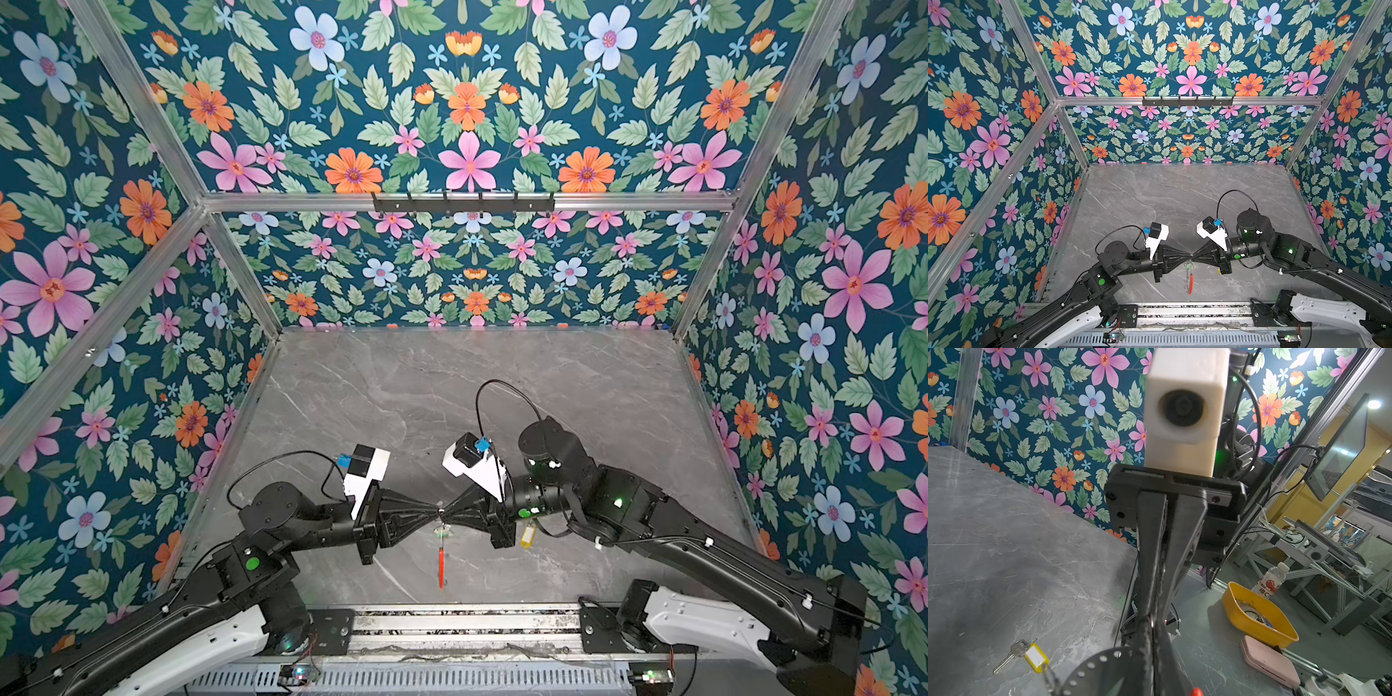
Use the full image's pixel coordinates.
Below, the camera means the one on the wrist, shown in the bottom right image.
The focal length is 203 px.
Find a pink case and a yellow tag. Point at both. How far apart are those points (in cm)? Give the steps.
Pink case: at (1271, 663), depth ≈ 55.0 cm
Yellow tag: at (1038, 658), depth ≈ 32.3 cm
Offset across the image ≈ 52.9 cm
Depth offset = 55.0 - 32.3 = 22.7 cm
Total distance = √(offset across the image² + depth offset²) = √(52.9² + 22.7²) = 57.6 cm
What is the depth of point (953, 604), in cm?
32.5
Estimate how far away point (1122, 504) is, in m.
0.16
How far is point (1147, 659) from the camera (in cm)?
7.1
